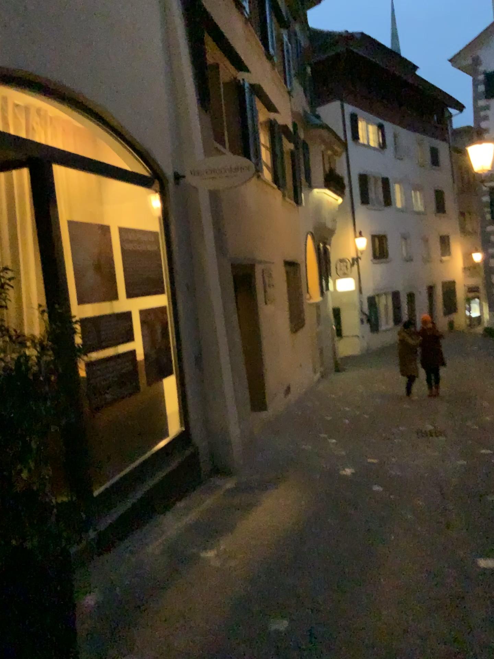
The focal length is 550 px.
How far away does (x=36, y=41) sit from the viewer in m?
3.03

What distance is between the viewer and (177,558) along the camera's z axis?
3215mm

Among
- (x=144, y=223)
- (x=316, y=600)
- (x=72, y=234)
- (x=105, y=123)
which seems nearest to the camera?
(x=316, y=600)

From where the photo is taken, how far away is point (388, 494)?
433 cm

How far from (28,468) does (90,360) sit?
6.02 feet

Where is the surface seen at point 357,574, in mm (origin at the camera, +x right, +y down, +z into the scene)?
(606, 1364, 2975)

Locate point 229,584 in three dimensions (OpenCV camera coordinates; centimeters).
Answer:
(-9, 137, 288)

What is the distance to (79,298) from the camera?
342 cm

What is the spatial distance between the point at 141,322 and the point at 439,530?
2.52 meters

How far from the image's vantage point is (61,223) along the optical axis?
335 cm

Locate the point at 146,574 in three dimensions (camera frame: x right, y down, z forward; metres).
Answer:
(-0.55, 1.38, 3.02)

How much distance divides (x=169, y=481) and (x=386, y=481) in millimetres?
1819

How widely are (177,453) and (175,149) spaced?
2658mm

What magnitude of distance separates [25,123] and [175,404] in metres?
2.46

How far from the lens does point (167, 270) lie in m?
4.56

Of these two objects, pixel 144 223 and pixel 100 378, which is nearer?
pixel 100 378

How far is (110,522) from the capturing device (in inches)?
136

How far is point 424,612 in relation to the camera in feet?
8.48

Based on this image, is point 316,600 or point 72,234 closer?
point 316,600

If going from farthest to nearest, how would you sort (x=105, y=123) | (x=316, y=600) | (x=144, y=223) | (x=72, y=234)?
(x=144, y=223) → (x=105, y=123) → (x=72, y=234) → (x=316, y=600)

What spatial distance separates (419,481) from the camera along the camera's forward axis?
183 inches

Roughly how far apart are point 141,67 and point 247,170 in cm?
116
